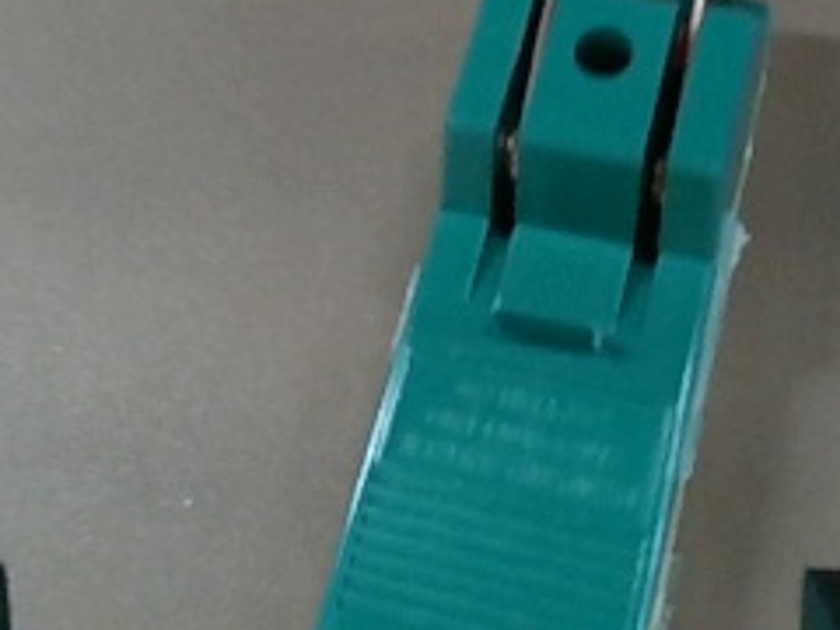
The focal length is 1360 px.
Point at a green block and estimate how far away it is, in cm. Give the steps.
Position in the image: (558, 383)
Edge pixels: (426, 255), (720, 322)
Size in pixels = sqrt((720 - 426)^2 + (322 - 255)^2) = 302 px
True size: about 4.5 cm
Distance from the camera = focal length * true size / size in pixels = 1360 * 4.5 / 302 = 20.3 cm
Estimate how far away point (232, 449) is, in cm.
22.6
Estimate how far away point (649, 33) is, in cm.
20.0
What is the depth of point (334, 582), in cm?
18.5
